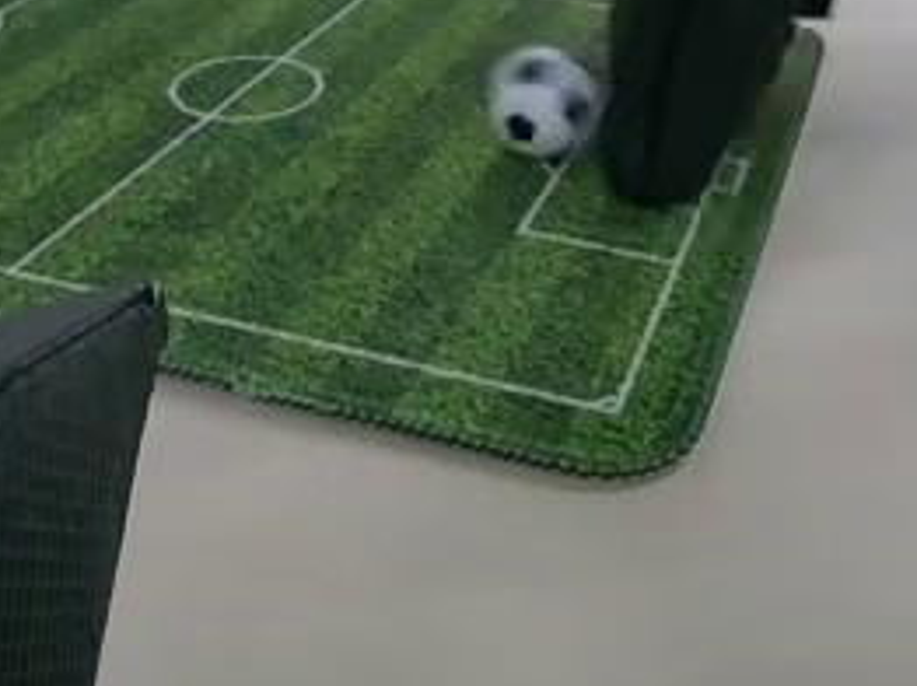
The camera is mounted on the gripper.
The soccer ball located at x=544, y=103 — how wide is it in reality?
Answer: 2.3 cm
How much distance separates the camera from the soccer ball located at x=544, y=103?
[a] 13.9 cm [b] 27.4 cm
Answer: b
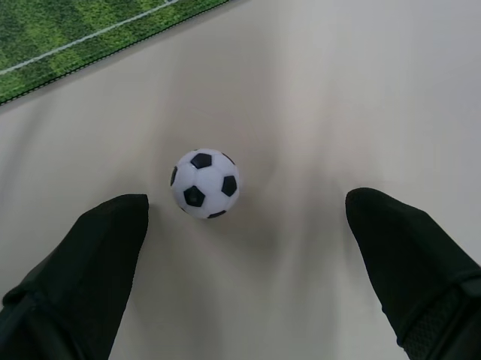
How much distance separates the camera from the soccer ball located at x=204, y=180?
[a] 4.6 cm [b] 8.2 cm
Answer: b
